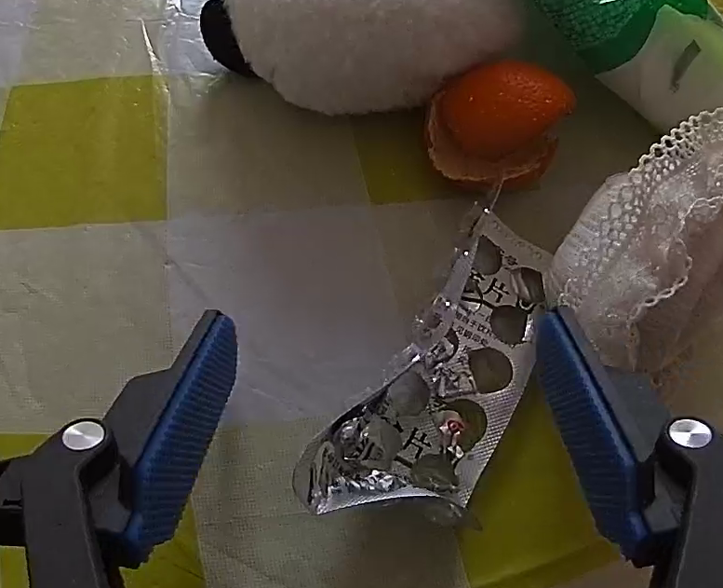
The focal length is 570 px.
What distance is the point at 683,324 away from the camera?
115 millimetres

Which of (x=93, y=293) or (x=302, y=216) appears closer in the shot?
(x=93, y=293)

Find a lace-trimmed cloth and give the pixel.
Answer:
[662,241]

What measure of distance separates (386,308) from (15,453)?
0.100 meters

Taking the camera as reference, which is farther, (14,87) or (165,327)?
(14,87)

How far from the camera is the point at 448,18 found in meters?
0.141

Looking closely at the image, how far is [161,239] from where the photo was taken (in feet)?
0.474

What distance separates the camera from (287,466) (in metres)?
0.127

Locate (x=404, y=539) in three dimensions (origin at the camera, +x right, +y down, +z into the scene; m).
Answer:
(0.009, 0.057, 0.123)

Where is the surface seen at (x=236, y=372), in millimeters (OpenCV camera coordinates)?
(-29, 19, 134)

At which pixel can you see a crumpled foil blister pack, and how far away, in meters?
[429, 400], 0.134 meters

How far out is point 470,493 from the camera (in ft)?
0.419

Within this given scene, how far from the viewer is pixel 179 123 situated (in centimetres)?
16.1

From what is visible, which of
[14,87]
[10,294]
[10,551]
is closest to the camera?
[10,551]

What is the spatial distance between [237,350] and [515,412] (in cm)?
7.0

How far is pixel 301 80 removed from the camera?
0.147 metres

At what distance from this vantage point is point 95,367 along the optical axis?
12.7cm

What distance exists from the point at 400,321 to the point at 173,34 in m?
0.125

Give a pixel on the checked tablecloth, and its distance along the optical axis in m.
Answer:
(85, 167), 0.149 m

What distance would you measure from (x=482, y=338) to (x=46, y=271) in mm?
113
